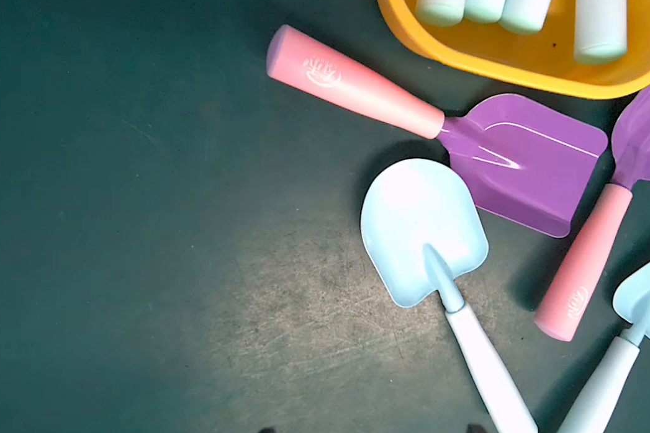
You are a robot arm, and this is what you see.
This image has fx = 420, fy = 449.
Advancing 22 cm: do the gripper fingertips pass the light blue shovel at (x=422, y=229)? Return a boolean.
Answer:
True
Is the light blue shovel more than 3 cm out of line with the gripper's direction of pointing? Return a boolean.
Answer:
True
